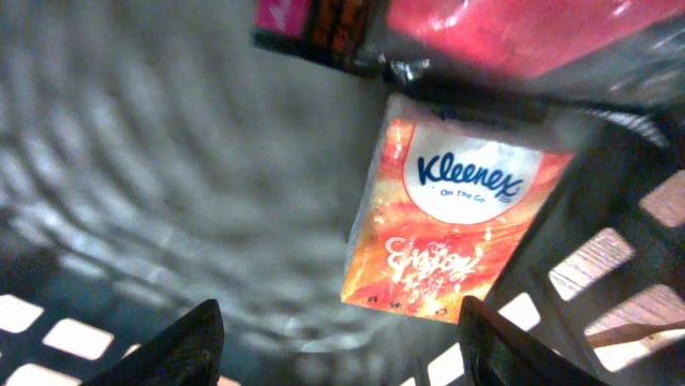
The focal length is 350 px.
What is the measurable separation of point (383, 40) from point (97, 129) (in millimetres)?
111

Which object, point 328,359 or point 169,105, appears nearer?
point 169,105

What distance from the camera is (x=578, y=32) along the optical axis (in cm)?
7.3

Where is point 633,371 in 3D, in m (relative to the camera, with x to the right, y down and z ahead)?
(0.074, 0.045, 0.087)

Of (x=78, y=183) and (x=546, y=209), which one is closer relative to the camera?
(x=546, y=209)

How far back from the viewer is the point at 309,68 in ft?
0.36

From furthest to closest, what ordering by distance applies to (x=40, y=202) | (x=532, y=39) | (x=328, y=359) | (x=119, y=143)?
(x=328, y=359), (x=40, y=202), (x=119, y=143), (x=532, y=39)

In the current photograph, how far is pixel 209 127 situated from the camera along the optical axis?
0.409ft

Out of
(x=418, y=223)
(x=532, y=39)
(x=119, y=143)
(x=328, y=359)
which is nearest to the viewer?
(x=532, y=39)

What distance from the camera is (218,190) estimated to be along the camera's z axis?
5.46 inches

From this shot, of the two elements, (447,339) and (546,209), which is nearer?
(546,209)

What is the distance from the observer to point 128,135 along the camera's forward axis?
130mm

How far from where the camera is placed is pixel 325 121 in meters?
0.12

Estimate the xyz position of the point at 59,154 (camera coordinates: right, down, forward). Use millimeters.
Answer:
(-114, -15, 139)

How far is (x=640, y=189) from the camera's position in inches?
3.87

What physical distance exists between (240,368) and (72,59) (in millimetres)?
158

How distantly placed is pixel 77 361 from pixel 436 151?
188 millimetres

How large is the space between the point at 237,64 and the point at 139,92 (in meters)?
0.04

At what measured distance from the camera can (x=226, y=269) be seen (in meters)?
0.16

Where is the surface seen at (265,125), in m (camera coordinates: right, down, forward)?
(-0.027, -0.023, 0.122)

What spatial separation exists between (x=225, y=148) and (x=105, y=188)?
0.06 m

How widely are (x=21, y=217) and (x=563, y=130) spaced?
224 mm

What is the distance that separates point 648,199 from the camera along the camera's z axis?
9.7 cm
